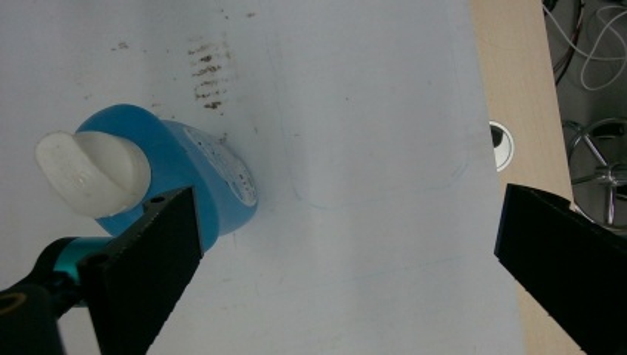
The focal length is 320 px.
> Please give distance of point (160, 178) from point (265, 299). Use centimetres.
20.1 centimetres
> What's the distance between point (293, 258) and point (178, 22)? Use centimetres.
25.3 centimetres
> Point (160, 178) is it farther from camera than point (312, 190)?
no
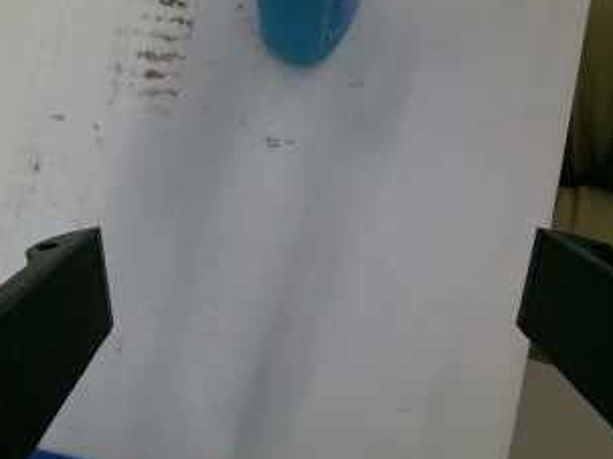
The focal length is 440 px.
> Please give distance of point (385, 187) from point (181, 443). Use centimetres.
18.3 centimetres
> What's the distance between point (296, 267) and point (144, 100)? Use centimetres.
13.1 centimetres
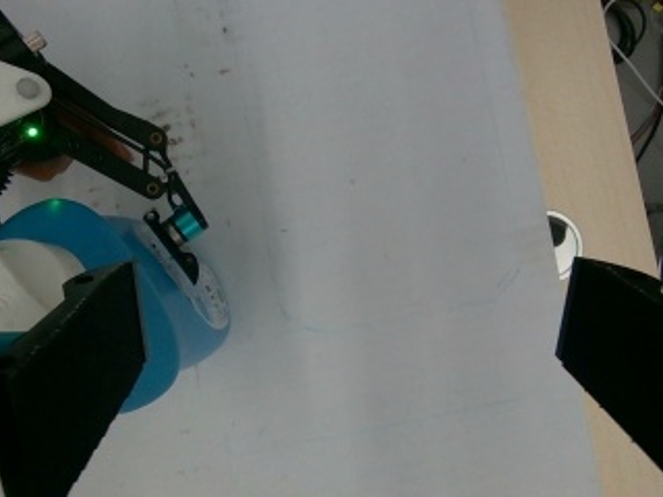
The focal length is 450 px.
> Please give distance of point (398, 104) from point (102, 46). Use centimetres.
22.1 centimetres
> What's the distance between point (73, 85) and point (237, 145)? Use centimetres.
14.6 centimetres
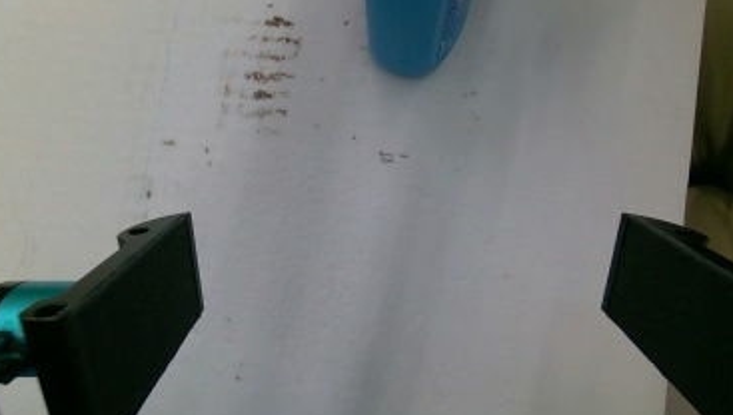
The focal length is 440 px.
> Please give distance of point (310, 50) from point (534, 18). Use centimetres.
13.0 centimetres
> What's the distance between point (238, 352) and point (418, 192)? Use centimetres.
13.1 centimetres
